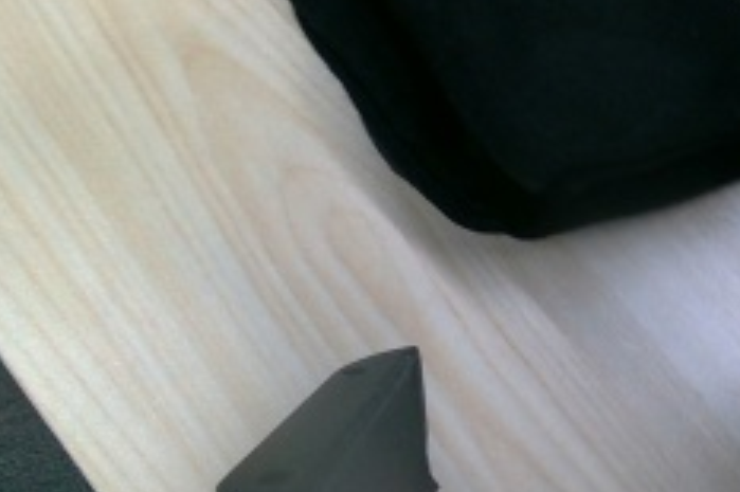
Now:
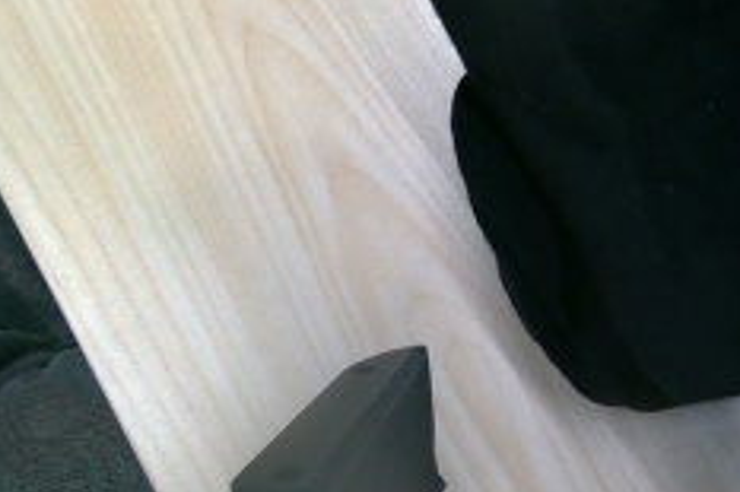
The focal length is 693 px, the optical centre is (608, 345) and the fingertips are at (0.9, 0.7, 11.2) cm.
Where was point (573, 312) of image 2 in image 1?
[436, 137]
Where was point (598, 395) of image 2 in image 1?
[473, 223]
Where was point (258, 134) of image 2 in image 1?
[103, 27]
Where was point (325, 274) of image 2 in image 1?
[190, 159]
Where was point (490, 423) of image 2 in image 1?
[380, 290]
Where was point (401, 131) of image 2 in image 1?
[255, 5]
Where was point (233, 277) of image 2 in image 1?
[93, 176]
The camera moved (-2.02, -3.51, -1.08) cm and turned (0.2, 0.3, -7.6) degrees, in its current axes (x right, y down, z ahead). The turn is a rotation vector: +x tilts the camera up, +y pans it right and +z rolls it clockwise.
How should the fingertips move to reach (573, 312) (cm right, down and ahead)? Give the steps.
Match in image 1: (436, 137)
Lens distortion: small
With the camera's turn undone = (436, 137) rotated by (-0.2, -0.3, 7.6) degrees = (461, 118)
Disparity in y = 118 − 312 = -194 px
Pixels from centre = 118 − 345 = -227 px
Depth = (focal length × move down − pixels from centre × move ahead) ÷ disparity = (693 × (-3.51) − (-227) × (-1.08)) ÷ (-194) = (-2432.43 − 245.16) ÷ (-194) = -2677.59 ÷ (-194) = 13.8 cm
Right of the camera = (x − centre x) × depth ÷ focal length = (573 − 608) × 13.8 ÷ 693 = -0.7 cm
Down from the camera = (y − centre y) × depth ÷ focal length = (312 − 345) × 13.8 ÷ 693 = -0.7 cm
From the fingertips = (right, down, depth) − fingertips = (-0.7, -0.7, 13.8) − (0.9, 0.7, 11.2) = (-1.6, -1.4, 2.6) cm
Is that point where the fingertips would close? no
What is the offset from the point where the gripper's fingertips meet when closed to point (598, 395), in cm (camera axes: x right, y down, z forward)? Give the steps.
Match in image 1: (473, 223)
Lens distortion: small
With the camera's turn undone = (473, 223) rotated by (-0.2, -0.3, 7.6) degrees = (487, 208)
Disparity in y = 208 − 395 = -187 px
Pixels from centre = 208 − 345 = -137 px
Depth = (focal length × move down − pixels from centre × move ahead) ÷ disparity = (693 × (-3.51) − (-137) × (-1.08)) ÷ (-187) = (-2432.43 − 147.96) ÷ (-187) = -2580.39 ÷ (-187) = 13.8 cm
Right of the camera = (x − centre x) × depth ÷ focal length = (598 − 608) × 13.8 ÷ 693 = -0.2 cm
Down from the camera = (y − centre y) × depth ÷ focal length = (395 − 345) × 13.8 ÷ 693 = 1.0 cm
From the fingertips = (right, down, depth) − fingertips = (-0.2, 1.0, 13.8) − (0.9, 0.7, 11.2) = (-1.1, 0.3, 2.6) cm
Is that point where the fingertips would close? no
